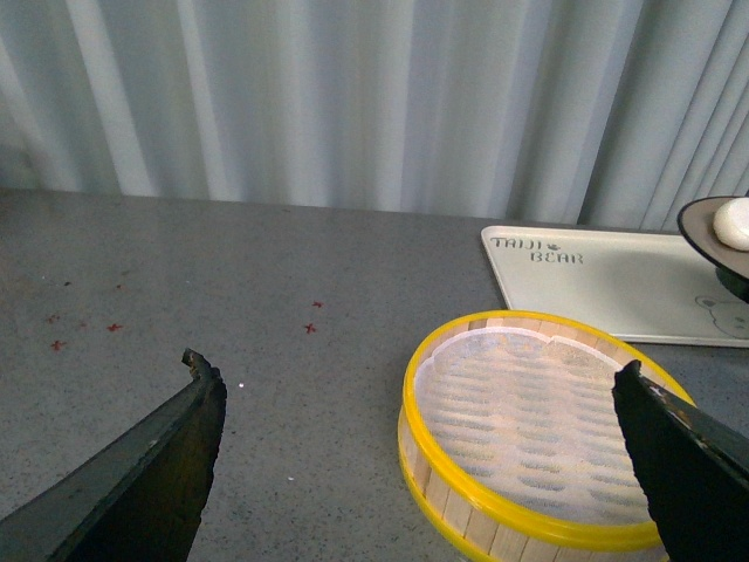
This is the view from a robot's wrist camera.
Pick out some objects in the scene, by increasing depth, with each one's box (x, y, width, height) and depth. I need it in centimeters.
- yellow round basket: [398, 310, 294, 252]; 35.2 cm
- white round object: [713, 197, 36, 55]; 44.6 cm
- white rectangular tray: [481, 226, 268, 122]; 60.4 cm
- gray curtain: [0, 0, 749, 229]; 70.6 cm

